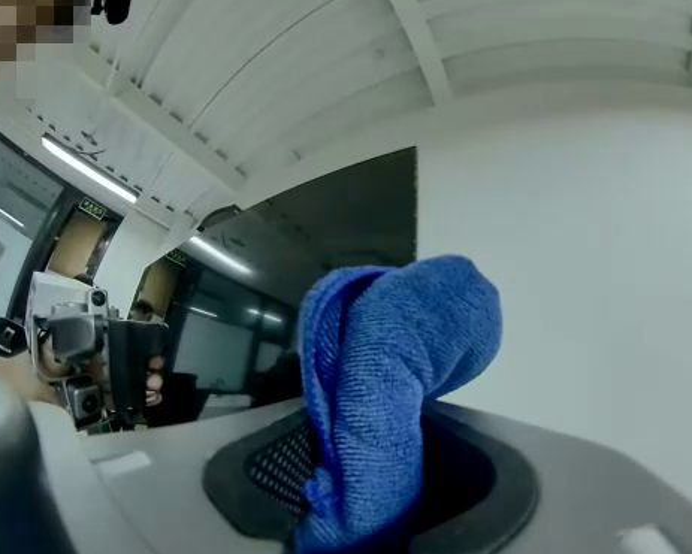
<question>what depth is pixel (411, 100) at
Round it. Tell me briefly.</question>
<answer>Its depth is about 4 ft.</answer>
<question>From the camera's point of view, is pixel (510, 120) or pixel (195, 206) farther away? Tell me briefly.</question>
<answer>Farther: pixel (195, 206)</answer>
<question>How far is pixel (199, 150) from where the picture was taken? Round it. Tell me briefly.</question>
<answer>5 ft.</answer>
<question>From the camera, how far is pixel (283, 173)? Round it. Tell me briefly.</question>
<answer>Maybe 5 ft.</answer>
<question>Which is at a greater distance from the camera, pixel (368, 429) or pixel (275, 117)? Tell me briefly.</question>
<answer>Probably pixel (275, 117).</answer>
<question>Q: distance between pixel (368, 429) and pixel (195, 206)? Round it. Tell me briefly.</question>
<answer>Roughly 11 ft in a straight line.</answer>
